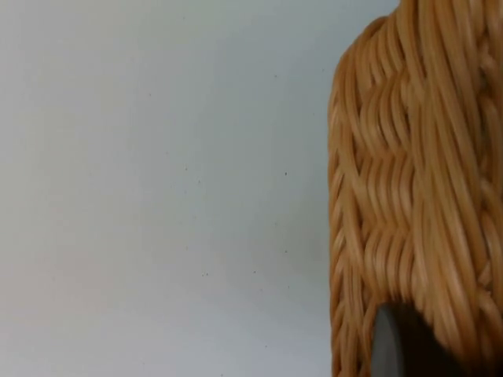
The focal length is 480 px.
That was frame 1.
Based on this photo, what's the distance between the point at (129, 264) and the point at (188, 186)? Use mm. 55 mm
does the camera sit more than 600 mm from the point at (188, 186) no
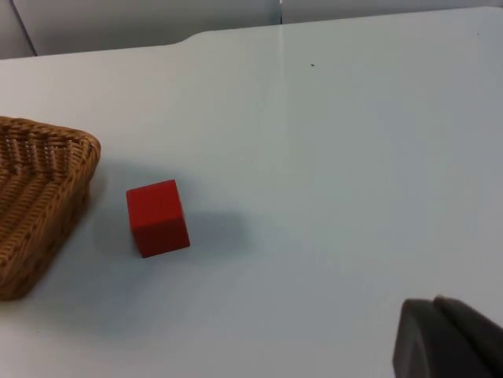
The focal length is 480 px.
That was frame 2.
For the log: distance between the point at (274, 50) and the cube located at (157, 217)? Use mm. 374 mm
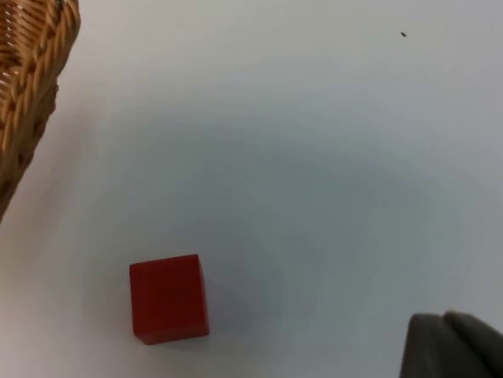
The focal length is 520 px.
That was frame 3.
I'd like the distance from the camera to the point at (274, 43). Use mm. 513 mm
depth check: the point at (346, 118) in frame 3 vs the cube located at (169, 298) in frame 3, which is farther the point at (346, 118) in frame 3
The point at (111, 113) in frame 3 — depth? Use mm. 476 mm
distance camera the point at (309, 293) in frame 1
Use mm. 322 mm
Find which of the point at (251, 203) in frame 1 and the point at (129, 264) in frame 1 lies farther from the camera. the point at (251, 203) in frame 1
